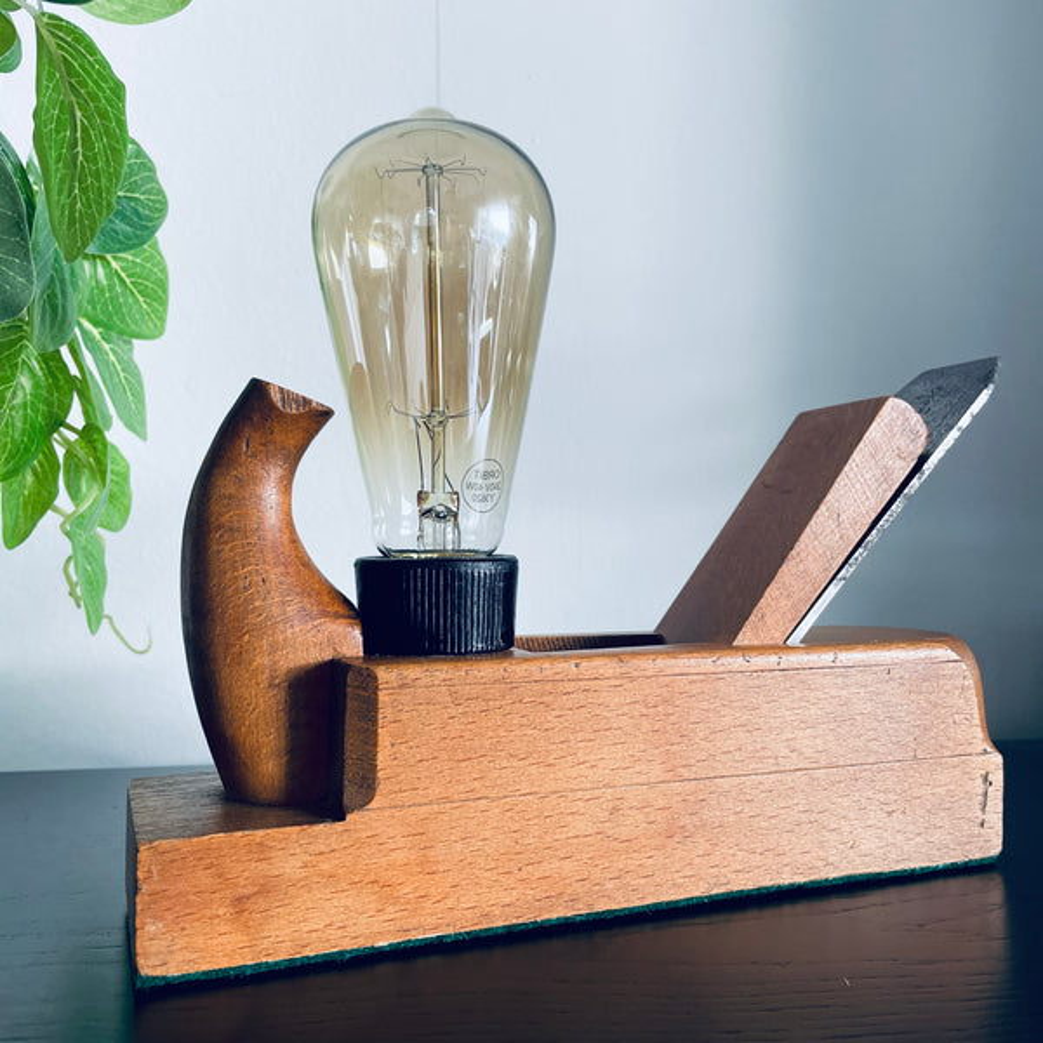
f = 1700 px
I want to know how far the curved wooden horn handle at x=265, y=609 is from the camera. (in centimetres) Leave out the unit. 42.1
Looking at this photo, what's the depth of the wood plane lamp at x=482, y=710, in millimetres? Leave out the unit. 409
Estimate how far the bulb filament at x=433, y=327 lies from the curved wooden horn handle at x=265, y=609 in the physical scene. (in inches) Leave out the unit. 3.6
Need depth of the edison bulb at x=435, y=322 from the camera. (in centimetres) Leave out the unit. 45.5
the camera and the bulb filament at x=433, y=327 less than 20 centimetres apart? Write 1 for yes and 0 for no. 0
